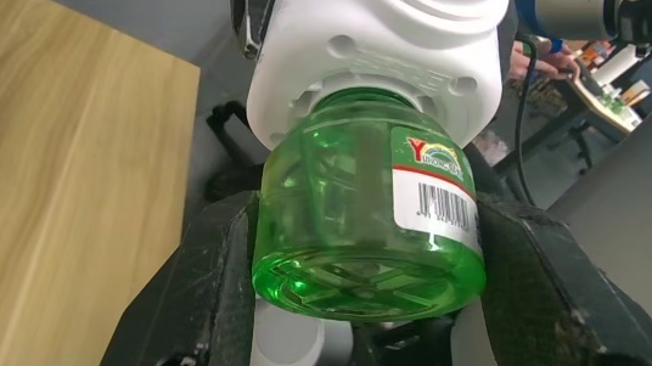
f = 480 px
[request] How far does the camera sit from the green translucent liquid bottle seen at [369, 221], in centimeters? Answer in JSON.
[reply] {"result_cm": 7.4}
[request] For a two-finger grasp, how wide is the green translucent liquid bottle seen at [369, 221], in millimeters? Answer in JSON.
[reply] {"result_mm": 39}
